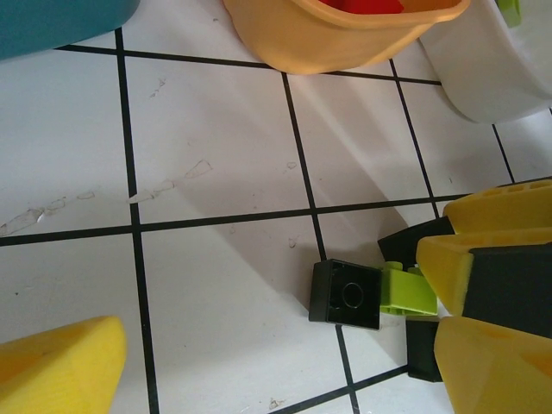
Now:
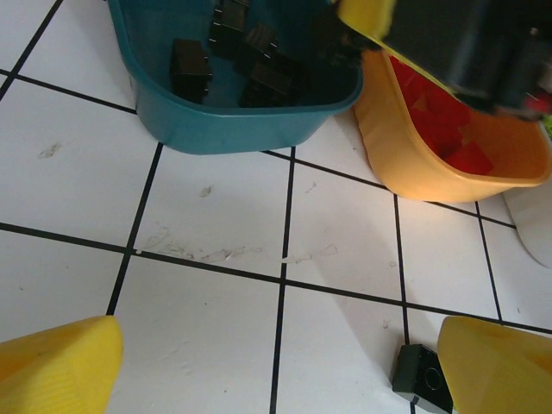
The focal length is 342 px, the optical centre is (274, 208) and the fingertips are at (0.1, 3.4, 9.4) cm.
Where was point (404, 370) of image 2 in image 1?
[319, 293]
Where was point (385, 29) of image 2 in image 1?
out of view
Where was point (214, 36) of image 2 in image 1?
out of view
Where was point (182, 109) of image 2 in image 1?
out of view
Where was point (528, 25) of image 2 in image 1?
out of view
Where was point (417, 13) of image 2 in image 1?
out of view
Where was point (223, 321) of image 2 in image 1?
[53, 308]
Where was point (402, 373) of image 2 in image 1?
[317, 297]
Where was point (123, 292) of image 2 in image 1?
out of view
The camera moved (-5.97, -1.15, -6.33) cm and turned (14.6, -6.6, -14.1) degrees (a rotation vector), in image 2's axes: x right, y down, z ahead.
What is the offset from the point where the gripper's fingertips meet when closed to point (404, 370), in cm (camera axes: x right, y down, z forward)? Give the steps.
In image 1: (319, 293)
Lens distortion: small
Without the rotation = (319, 293) rotated by (-14.6, 6.6, 14.1) degrees = (330, 411)
Shift in x = 330 - 404 = -74 px
Pixels from centre = 330 - 274 = 56 px
Depth = (focal length × move right - pixels from centre × move ahead) / shift = (342 × (-5.97) - 56 × (-6.33)) / (-74) = (-2041.74 - (-354.48)) / (-74) = -1687.26 / (-74) = 22.8 cm
Right of the camera ≈ 8.8 cm
Down from the camera ≈ 10.9 cm
Offset = (right, down, depth) - fingertips = (8.8, 10.9, 22.8) - (0.1, 3.4, 9.4) = (8.7, 7.5, 13.4) cm
Between the fingers? no
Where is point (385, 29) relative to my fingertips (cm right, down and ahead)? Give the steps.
In image 1: out of view, so can't triangulate
Depth by eye ≈ 13.8 cm
Right of the camera = (x - centre x) × depth / focal length = (385 - 274) × 13.8 / 342 = 4.5 cm
Down from the camera = (y - centre y) × depth / focal length = (29 - 208) × 13.8 / 342 = -7.2 cm
Offset = (right, down, depth) - fingertips = (4.5, -7.2, 13.8) - (0.1, 3.4, 9.4) = (4.4, -10.6, 4.4) cm
Between the fingers? no
